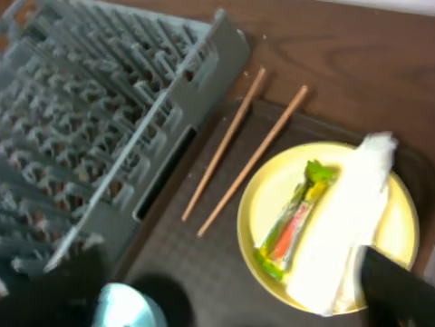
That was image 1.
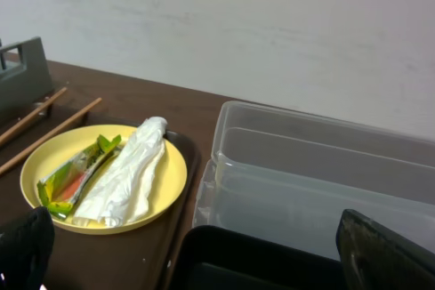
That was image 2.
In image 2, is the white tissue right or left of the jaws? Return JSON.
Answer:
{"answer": "left"}
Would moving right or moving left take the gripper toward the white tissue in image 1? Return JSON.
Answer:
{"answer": "right"}
